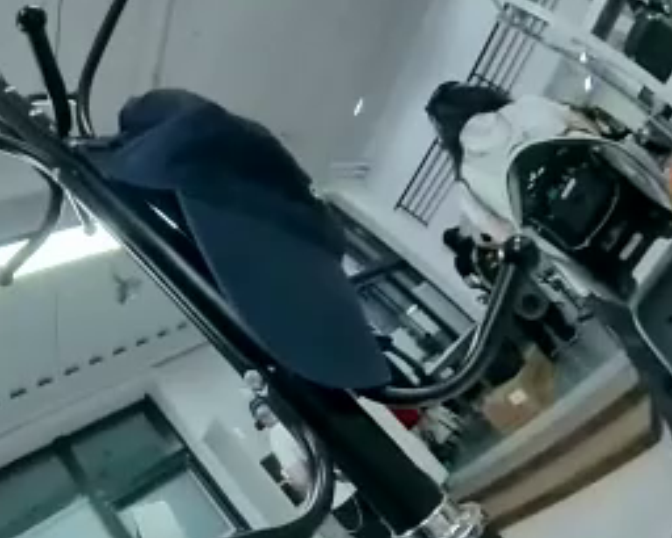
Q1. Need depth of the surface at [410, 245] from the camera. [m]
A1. 6.87 metres

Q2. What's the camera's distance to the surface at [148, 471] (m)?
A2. 2.78 metres

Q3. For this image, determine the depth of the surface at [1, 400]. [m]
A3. 2.13 metres

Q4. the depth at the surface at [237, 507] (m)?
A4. 2.78 metres

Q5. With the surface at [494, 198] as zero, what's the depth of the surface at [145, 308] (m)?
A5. 1.88 metres

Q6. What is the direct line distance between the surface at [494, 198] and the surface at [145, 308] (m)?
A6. 2.76 metres

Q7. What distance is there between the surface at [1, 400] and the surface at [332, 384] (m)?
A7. 3.23 metres

